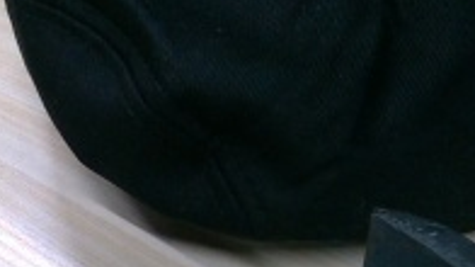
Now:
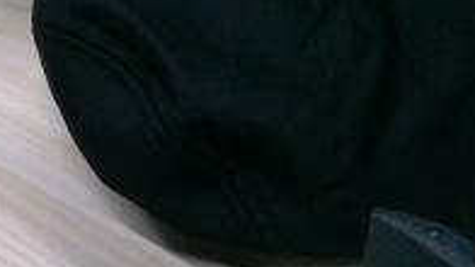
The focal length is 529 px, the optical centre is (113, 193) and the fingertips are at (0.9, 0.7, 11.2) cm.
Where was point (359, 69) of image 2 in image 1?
[356, 39]
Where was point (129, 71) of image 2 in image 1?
[107, 42]
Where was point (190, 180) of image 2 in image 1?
[174, 160]
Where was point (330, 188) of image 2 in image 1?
[323, 167]
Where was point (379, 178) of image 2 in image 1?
[374, 157]
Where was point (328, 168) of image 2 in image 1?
[321, 146]
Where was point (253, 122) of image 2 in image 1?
[242, 97]
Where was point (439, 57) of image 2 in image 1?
[440, 25]
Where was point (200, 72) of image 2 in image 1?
[184, 42]
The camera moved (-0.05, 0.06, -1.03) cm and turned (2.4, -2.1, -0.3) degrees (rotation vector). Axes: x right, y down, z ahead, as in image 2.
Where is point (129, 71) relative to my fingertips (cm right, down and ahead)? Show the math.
In image 1: (107, 42)
Lens distortion: small
With the camera's turn undone = (107, 42) rotated by (-2.4, 2.1, 0.3) degrees = (127, 66)
Parallax in y = 66 − 71 = -5 px, too small to triangulate
Depth ≈ 16.0 cm
Right of the camera = (x − centre x) × depth ÷ focal length = (129 − 113) × 16.0 ÷ 529 = 0.5 cm
Down from the camera = (y − centre y) × depth ÷ focal length = (71 − 193) × 16.0 ÷ 529 = -3.7 cm
From the fingertips = (right, down, depth) − fingertips = (0.5, -3.7, 16.0) − (0.9, 0.7, 11.2) = (-0.4, -4.4, 4.8) cm
Between the fingers? no
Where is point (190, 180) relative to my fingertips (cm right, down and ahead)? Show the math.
In image 1: (174, 160)
Lens distortion: small
With the camera's turn undone = (174, 160) rotated by (-2.4, 2.1, 0.3) degrees = (194, 182)
Parallax in x = 194 − 190 = 4 px, too small to triangulate
Depth ≈ 15.6 cm
Right of the camera = (x − centre x) × depth ÷ focal length = (190 − 113) × 15.6 ÷ 529 = 2.3 cm
Down from the camera = (y − centre y) × depth ÷ focal length = (180 − 193) × 15.6 ÷ 529 = -0.4 cm
From the fingertips = (right, down, depth) − fingertips = (2.3, -0.4, 15.6) − (0.9, 0.7, 11.2) = (1.4, -1.1, 4.4) cm
Between the fingers? no
